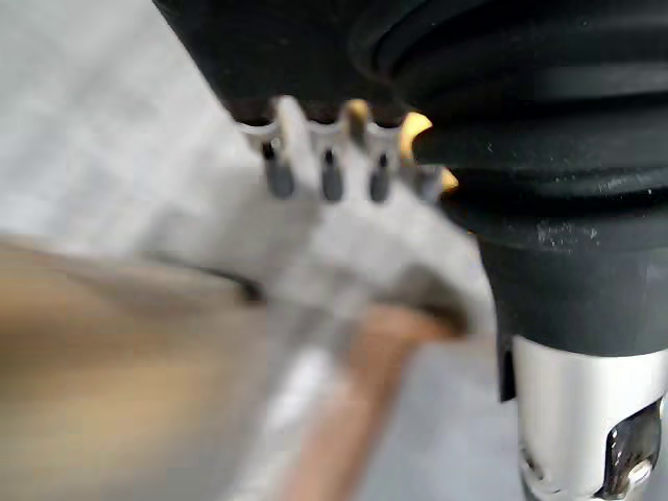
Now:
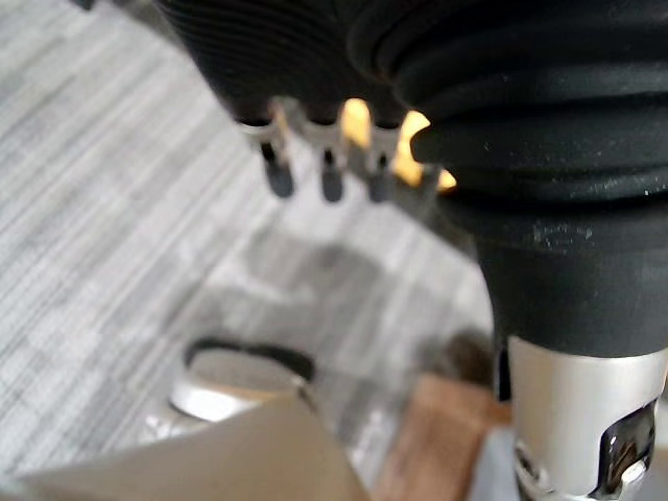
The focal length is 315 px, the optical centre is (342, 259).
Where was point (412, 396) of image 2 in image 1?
[361, 324]
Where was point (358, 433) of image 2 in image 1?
[299, 353]
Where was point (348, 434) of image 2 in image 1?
[289, 353]
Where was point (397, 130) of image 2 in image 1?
on the gripper
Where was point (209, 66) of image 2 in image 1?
on the gripper
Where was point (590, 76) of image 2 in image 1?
on the gripper
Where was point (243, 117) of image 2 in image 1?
on the gripper
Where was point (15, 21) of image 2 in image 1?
out of view
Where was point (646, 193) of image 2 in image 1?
on the gripper
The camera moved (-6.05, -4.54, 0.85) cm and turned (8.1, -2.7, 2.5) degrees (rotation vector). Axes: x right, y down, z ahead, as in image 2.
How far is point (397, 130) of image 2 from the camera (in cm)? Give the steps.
Match in image 1: it moves with the camera, so can't triangulate
Depth by eye: about 13.8 cm
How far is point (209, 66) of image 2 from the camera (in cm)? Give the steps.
Match in image 1: it moves with the camera, so can't triangulate
Depth by eye: about 8.8 cm
